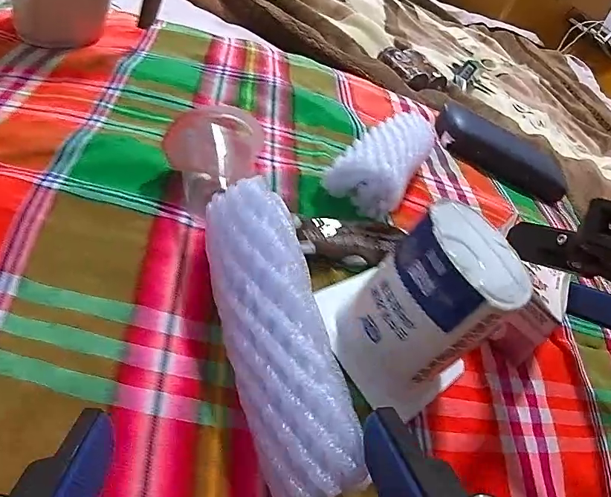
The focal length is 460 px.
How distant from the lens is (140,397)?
12.8 centimetres

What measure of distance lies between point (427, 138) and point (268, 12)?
0.40 metres

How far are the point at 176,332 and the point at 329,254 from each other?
7.8 cm

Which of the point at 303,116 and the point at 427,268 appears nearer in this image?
the point at 427,268

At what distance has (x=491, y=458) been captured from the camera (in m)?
0.16

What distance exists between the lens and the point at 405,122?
0.27 meters

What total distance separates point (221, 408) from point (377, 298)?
0.06m

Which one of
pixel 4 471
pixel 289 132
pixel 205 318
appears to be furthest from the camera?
pixel 289 132

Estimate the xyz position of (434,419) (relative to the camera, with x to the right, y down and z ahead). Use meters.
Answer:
(0.052, 0.065, 0.167)

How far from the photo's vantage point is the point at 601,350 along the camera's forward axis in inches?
10.02

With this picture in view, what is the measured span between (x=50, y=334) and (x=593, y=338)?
306 millimetres

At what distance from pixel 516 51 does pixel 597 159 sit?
805 millimetres

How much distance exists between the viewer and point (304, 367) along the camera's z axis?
12.7 cm

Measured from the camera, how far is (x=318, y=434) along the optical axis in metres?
0.12

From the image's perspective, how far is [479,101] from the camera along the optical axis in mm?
736

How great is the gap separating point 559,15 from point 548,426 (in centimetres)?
224.8

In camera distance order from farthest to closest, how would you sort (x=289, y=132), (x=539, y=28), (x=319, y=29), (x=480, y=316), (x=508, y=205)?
1. (x=539, y=28)
2. (x=319, y=29)
3. (x=508, y=205)
4. (x=289, y=132)
5. (x=480, y=316)

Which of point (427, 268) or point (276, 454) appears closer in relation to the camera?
point (276, 454)

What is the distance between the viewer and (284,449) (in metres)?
0.12

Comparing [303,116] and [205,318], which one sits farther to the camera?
[303,116]

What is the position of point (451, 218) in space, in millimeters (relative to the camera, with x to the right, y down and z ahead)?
(49, -11, 149)

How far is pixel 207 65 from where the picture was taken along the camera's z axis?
302mm

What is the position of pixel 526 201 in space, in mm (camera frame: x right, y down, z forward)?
(188, -43, 356)
